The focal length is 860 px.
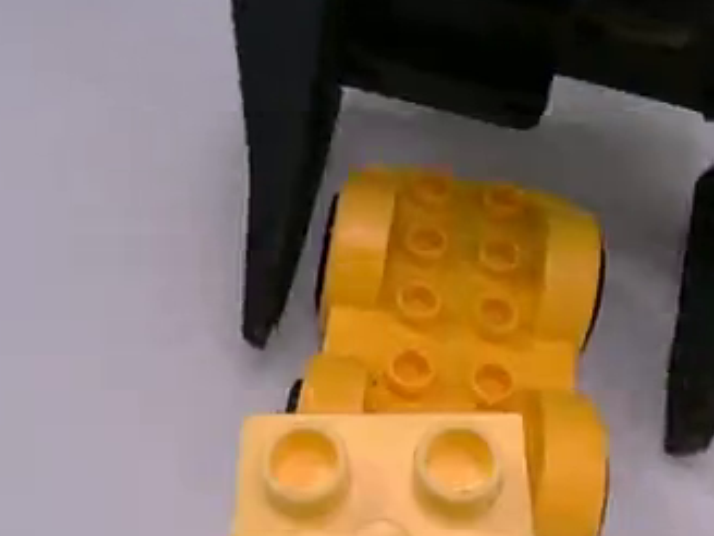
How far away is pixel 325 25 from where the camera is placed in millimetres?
165

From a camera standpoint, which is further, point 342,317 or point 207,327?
point 207,327

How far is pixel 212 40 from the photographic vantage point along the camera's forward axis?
25.4cm

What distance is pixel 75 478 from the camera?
170 mm

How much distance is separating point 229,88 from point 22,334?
9.2 cm

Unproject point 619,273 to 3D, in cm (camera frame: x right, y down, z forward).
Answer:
(6.7, 0.1, 21.5)

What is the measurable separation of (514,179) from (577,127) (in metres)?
0.031

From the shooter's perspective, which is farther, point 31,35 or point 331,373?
point 31,35

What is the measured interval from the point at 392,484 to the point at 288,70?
0.095 meters

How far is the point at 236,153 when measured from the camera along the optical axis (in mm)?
228

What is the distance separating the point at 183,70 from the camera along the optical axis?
0.803ft

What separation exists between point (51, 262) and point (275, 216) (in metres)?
0.065

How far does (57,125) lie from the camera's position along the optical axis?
228mm

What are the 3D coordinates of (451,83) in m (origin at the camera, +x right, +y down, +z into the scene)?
(0.022, -0.043, 0.202)

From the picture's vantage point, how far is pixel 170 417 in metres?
0.180

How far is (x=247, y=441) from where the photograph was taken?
96mm

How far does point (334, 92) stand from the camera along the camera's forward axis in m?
0.199

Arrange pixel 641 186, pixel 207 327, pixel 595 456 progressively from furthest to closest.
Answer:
pixel 641 186
pixel 207 327
pixel 595 456

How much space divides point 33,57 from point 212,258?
0.085 m

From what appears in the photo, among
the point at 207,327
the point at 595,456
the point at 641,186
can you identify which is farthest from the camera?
the point at 641,186

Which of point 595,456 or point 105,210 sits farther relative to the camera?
point 105,210

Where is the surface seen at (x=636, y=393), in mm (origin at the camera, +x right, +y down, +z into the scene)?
(65, 29, 194)

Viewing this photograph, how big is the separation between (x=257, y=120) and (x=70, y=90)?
9.3 cm
